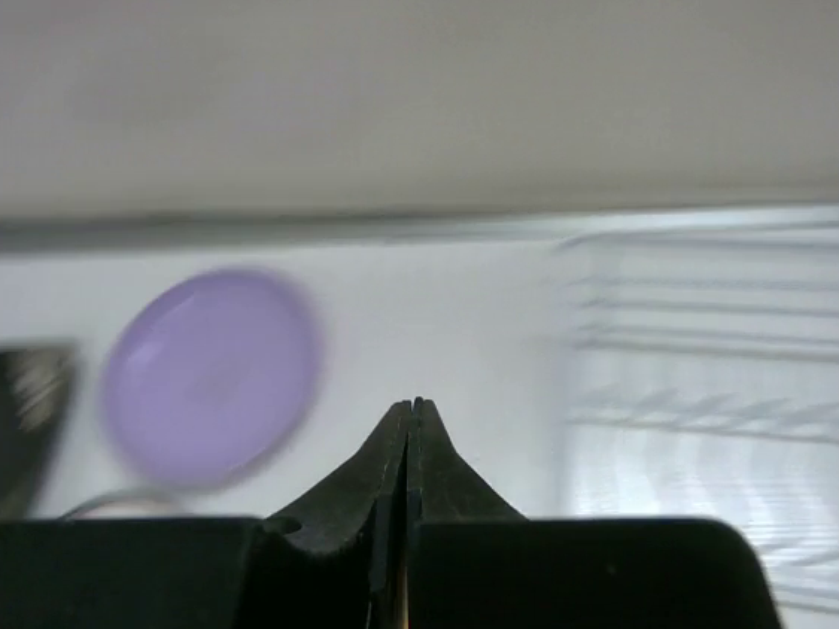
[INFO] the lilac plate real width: 0.199 m.
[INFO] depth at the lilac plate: 0.515 m.
